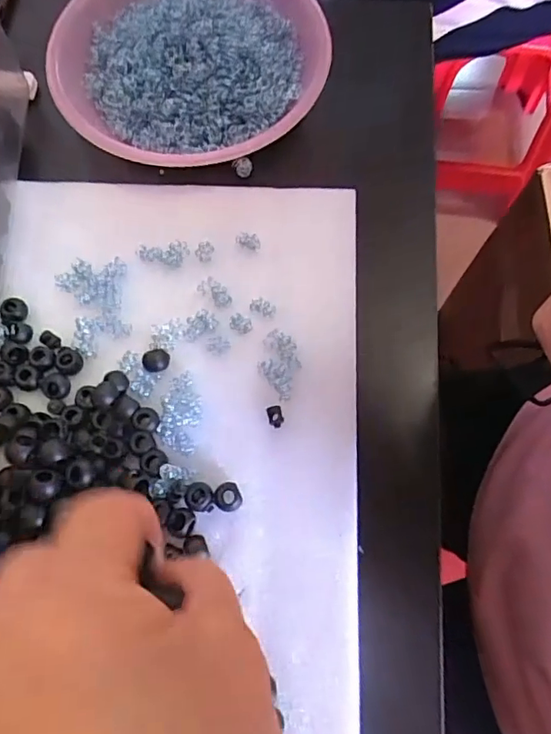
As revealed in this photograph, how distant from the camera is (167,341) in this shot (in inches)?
12.64

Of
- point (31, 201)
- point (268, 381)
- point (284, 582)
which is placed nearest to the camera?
point (284, 582)

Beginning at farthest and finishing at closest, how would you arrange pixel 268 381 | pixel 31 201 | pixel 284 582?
pixel 31 201, pixel 268 381, pixel 284 582

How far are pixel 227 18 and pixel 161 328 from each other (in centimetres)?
22.2

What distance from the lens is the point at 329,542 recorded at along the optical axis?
291mm

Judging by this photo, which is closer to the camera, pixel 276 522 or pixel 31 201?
pixel 276 522

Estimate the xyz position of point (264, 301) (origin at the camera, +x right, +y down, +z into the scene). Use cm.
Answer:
(-0.7, -4.1, 33.0)

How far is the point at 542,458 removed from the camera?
1.328 feet

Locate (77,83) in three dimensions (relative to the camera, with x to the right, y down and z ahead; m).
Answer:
(-0.139, -0.198, 0.370)

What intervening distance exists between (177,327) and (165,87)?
17.1 cm

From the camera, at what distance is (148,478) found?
0.29 meters

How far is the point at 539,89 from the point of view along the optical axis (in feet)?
4.32

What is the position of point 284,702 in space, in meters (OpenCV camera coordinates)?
(0.004, 0.167, 0.265)

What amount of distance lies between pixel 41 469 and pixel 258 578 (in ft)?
0.42

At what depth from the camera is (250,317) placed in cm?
32.8

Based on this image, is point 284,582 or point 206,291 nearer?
point 284,582

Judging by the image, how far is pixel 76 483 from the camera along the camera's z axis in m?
0.28

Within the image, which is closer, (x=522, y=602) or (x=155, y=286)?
(x=155, y=286)

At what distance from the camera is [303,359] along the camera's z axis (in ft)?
1.06

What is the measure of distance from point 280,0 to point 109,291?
9.86 inches

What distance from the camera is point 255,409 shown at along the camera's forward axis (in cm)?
31.0

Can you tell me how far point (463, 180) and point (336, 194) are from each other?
0.88 m

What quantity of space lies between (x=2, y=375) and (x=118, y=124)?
0.630 ft
